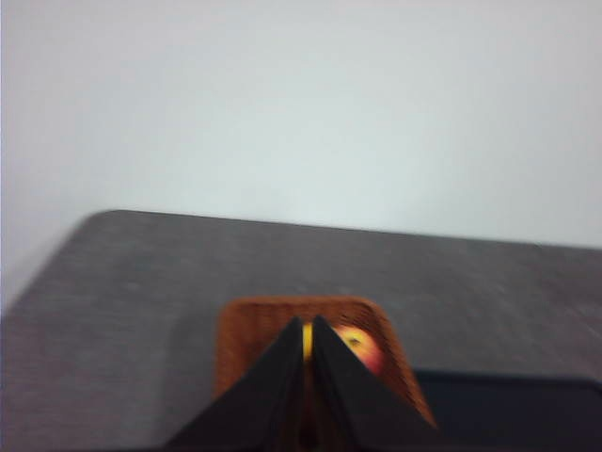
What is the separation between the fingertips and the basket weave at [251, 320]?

About 0.395 metres

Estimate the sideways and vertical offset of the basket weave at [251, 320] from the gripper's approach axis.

Left by 0.068 metres, down by 0.210 metres

